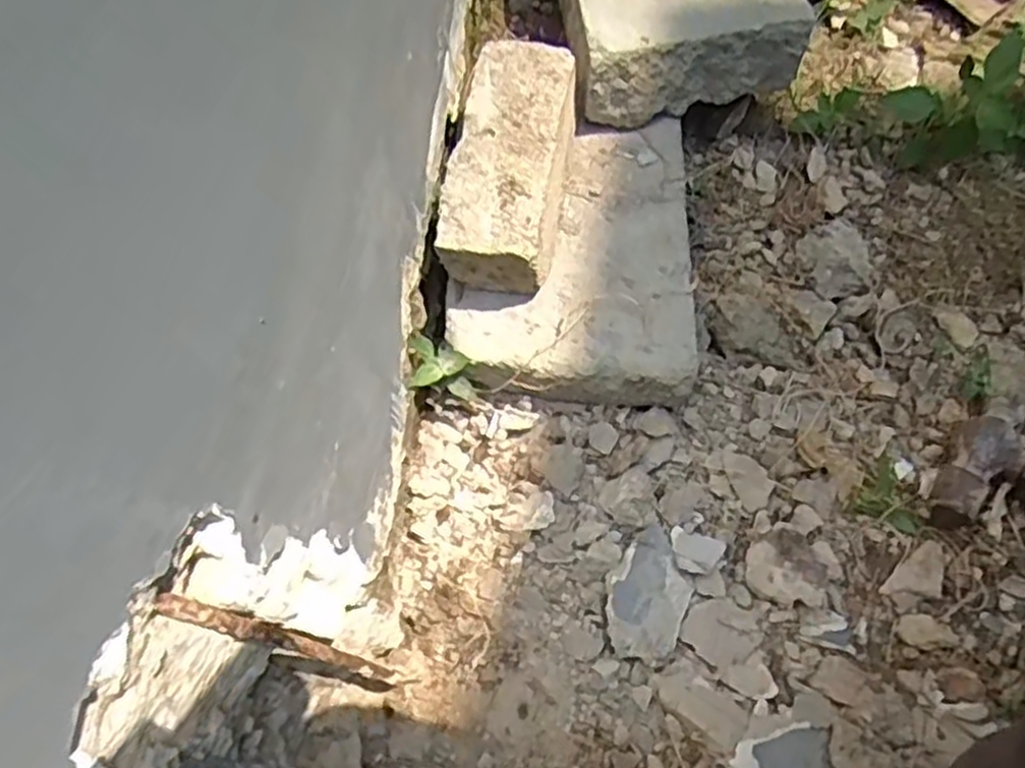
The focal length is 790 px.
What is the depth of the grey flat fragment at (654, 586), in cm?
61.1
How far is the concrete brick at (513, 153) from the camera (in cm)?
63.2
